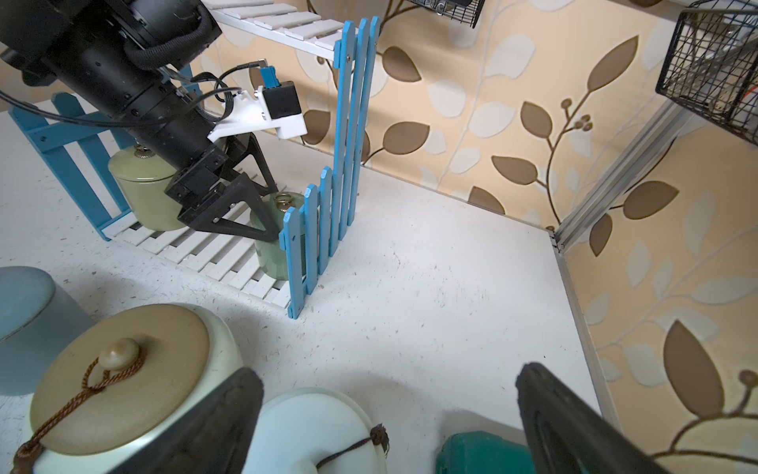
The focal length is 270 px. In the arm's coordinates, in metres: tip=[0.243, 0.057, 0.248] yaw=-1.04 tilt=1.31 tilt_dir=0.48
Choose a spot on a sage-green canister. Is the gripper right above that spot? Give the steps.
Sage-green canister: at (143, 175)
Spot straight below the gripper: (349, 460)
Offset right in the picture ≈ -0.281 m
Offset up in the picture ≈ 0.243 m
Picture right, in the arm's axes = (cos(yaw), sin(yaw)) = (cos(-1.04), sin(-1.04)) = (0.506, -0.862)
Picture up, in the arm's axes = (-sin(yaw), cos(yaw)) = (0.862, 0.506)
Move = offset right × picture right + offset up × picture up = -0.281 × (0.506, -0.862) + 0.243 × (0.862, 0.506) = (0.067, 0.365) m
New position = tip + move = (0.243, 0.057) + (0.067, 0.365) = (0.310, 0.422) m
Length of the move = √(0.067² + 0.365²) = 0.371 m
Lined up (within 0.02 m)? 0.371 ≥ 0.02, so no
